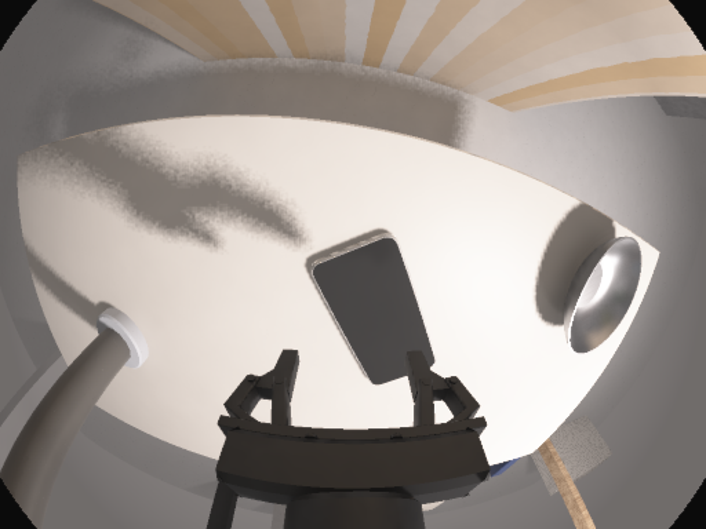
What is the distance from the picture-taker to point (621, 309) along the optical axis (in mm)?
216

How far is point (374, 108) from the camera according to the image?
752mm

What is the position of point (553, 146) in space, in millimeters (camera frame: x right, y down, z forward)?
(869, -511, 788)

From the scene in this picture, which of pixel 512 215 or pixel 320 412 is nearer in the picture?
pixel 512 215

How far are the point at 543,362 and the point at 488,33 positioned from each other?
0.64 m

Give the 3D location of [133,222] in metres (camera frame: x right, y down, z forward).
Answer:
(-0.224, -0.043, 0.191)

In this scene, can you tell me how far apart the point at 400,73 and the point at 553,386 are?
38.26 inches

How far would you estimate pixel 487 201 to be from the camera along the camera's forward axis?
0.20 meters

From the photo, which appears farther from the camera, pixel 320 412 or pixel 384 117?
pixel 384 117

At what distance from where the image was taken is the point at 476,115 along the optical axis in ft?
2.48

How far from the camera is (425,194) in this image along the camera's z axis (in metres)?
0.20

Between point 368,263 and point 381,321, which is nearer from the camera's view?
point 368,263

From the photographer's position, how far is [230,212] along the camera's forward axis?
0.642ft

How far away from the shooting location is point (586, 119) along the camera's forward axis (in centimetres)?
72.1

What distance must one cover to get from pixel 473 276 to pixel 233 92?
3.117 ft

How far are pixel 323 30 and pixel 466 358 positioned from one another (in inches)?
30.76

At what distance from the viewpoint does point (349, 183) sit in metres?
0.19

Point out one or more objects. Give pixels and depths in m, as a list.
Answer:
- phone (375, 306): 0.224 m
- bowl (601, 294): 0.239 m
